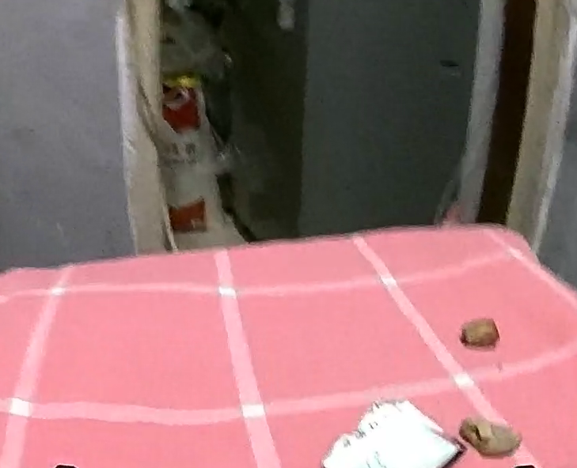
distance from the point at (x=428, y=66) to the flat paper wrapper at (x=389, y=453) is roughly 112 cm
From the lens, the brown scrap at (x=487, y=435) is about 18 cm away.
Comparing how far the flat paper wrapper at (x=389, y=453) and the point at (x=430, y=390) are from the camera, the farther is the point at (x=430, y=390).
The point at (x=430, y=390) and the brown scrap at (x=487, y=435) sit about 4 cm from each other.
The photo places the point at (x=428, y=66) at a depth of 111 cm.
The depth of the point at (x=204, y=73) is 155 cm.
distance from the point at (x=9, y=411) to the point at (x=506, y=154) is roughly 96 cm
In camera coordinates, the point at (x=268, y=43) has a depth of 115 cm.
